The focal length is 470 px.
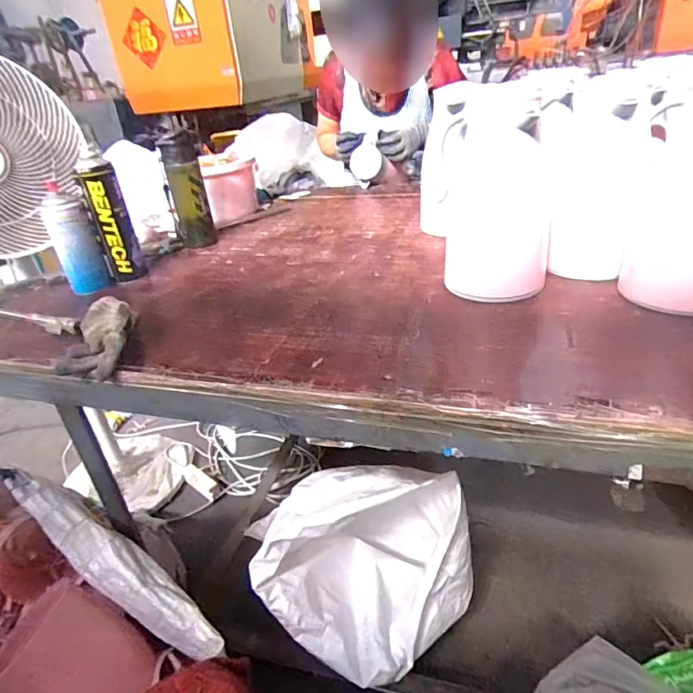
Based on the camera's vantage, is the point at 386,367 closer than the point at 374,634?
Yes

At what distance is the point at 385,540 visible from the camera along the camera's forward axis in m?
1.146

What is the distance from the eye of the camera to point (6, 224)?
0.924m

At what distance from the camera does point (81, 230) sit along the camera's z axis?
794mm

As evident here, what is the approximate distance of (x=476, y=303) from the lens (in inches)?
26.01

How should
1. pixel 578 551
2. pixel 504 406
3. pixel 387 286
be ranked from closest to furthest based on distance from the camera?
pixel 504 406 → pixel 387 286 → pixel 578 551

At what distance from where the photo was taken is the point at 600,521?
1.061 metres

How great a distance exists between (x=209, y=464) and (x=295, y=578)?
0.742 meters

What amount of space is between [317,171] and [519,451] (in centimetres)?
205.9

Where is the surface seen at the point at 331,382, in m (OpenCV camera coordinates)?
(-0.017, 0.039, 0.515)

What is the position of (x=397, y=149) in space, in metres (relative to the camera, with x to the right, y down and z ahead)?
(0.147, -0.563, 1.341)

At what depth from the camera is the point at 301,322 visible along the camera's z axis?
2.111 ft

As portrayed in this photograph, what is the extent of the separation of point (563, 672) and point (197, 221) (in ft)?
3.433

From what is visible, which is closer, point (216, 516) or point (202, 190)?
point (202, 190)

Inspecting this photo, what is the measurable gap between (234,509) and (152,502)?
9.27 inches

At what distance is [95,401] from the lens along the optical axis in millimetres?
630

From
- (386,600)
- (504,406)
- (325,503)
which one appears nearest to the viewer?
(504,406)

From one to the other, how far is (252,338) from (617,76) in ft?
2.391

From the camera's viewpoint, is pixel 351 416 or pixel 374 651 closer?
pixel 351 416

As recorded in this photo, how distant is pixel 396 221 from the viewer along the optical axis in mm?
1023

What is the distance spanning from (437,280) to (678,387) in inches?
14.15

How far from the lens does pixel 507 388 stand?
47.5 cm

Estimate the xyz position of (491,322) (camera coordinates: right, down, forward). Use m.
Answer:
(0.186, -0.031, 0.600)
